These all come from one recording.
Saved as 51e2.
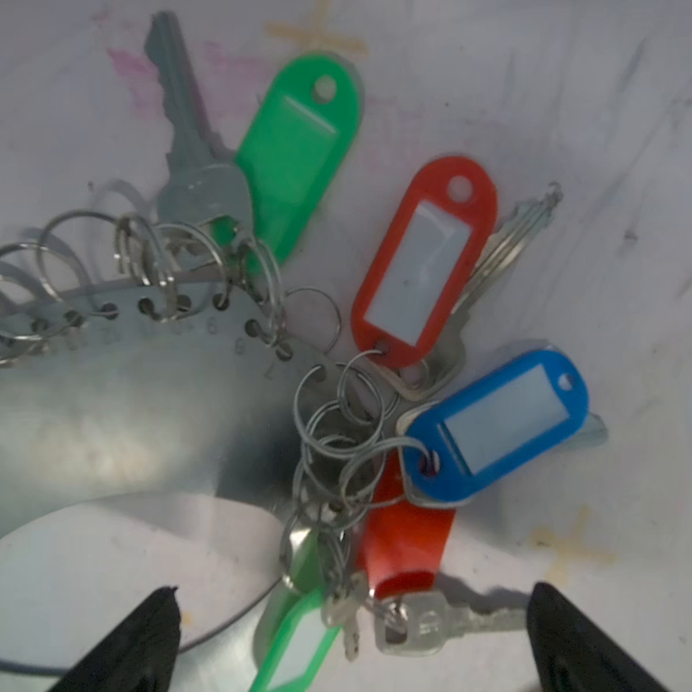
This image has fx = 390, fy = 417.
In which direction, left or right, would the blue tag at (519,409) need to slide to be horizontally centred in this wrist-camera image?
Left.
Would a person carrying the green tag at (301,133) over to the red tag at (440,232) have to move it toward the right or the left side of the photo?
Right.
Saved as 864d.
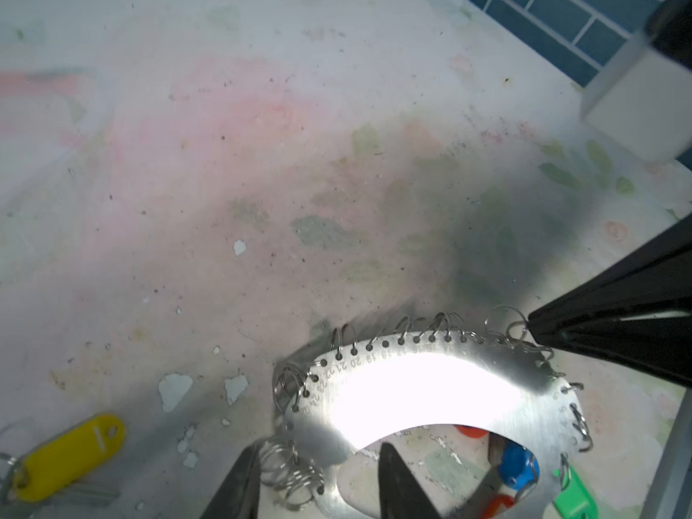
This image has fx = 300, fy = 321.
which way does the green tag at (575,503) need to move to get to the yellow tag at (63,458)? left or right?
Left.
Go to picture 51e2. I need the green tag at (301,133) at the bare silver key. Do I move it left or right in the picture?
Right.
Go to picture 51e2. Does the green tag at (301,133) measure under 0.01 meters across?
No.
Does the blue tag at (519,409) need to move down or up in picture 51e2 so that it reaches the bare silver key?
Down.
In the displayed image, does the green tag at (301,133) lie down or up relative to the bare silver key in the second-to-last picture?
Up.
